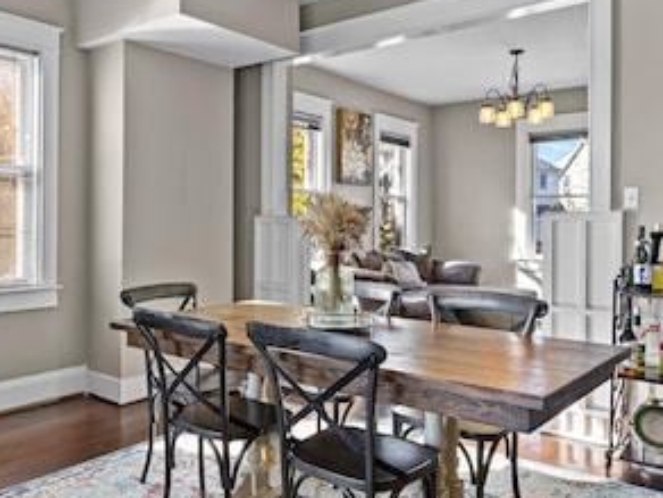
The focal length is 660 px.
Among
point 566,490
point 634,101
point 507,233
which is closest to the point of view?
point 566,490

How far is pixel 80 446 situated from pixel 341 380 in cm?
215

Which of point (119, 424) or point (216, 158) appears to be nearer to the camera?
point (119, 424)

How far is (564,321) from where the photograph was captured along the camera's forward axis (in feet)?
12.4

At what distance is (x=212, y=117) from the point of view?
15.7 feet

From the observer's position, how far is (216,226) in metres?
4.82

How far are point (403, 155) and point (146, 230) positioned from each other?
16.7 feet

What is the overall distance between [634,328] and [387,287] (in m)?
1.27

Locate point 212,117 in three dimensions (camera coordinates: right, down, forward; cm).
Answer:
(-90, -98, 478)

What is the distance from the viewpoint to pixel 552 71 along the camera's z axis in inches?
288

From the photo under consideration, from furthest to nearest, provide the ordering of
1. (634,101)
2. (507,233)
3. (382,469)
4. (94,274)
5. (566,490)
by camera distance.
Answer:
(507,233)
(94,274)
(634,101)
(566,490)
(382,469)

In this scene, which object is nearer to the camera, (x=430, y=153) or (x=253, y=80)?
(x=253, y=80)

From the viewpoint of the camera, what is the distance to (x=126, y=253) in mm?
4196

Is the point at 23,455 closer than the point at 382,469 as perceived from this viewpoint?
No

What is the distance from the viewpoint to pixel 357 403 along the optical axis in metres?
3.50

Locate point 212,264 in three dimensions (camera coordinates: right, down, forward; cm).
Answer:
(-90, 11, 479)

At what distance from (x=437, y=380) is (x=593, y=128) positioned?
2.40 m

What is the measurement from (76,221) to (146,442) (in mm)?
1677

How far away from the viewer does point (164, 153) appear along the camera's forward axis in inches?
174

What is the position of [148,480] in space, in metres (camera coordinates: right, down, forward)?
(-0.84, 1.04, 2.93)

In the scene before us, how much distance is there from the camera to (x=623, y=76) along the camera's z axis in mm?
3642

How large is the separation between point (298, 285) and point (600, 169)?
2.20m

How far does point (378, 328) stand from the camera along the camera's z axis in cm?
261
